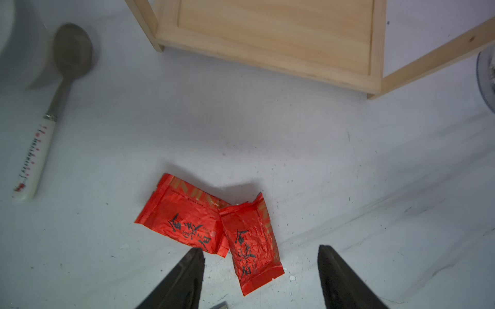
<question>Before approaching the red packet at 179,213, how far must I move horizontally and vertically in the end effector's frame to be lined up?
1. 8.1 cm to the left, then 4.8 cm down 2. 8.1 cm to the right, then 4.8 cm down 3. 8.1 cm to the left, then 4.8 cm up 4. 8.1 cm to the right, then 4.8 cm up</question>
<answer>1.</answer>
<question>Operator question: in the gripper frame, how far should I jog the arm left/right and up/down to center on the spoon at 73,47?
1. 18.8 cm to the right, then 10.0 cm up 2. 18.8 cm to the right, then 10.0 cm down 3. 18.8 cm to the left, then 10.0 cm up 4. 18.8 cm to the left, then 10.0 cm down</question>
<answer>3.</answer>
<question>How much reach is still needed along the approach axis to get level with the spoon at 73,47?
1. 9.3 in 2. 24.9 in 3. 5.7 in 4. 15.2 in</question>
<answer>3.</answer>
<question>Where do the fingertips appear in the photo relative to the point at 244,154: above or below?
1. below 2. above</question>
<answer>1.</answer>
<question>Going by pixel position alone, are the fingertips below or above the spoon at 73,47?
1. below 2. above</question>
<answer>1.</answer>
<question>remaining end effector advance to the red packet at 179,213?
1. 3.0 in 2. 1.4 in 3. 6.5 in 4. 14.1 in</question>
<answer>1.</answer>
